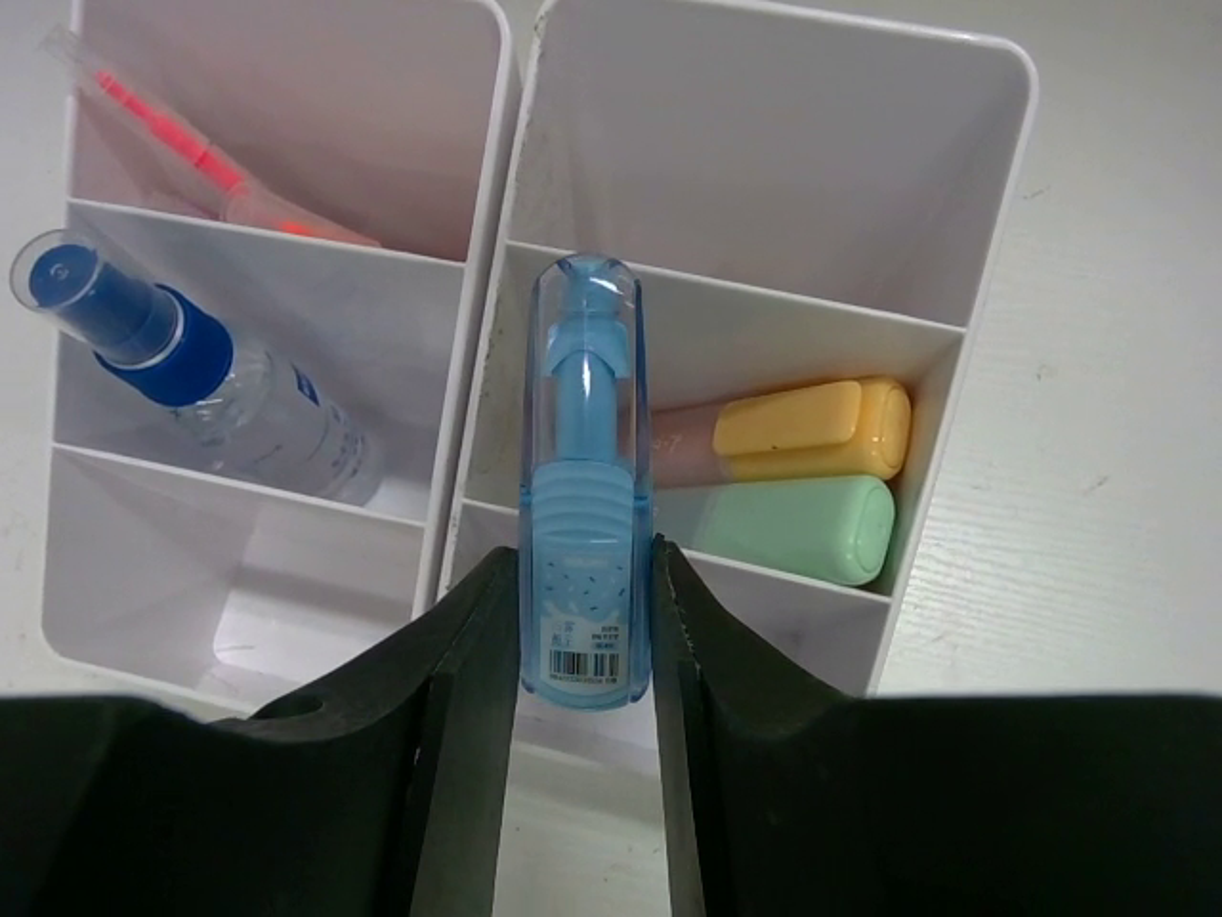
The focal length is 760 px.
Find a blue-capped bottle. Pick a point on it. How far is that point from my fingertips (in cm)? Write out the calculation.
Where the fingertips would meet: at (588, 561), depth ≈ 14.9 cm
Blue-capped bottle: at (587, 488), depth ≈ 13.3 cm
Forward = object depth − fingertip depth = 13.3 − 14.9 = -1.6 cm
Right of the fingertips ≈ 0.0 cm
Down from the fingertips ≈ -1.5 cm
Total distance = √(forward² + right² + down²) = √((-1.6)² + 0.0² + (-1.5)²) = 2.2 cm
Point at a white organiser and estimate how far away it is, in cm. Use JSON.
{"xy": [795, 172], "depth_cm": 16.8}
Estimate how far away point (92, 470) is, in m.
0.180
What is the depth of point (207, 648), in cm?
24.1
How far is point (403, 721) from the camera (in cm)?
6.7
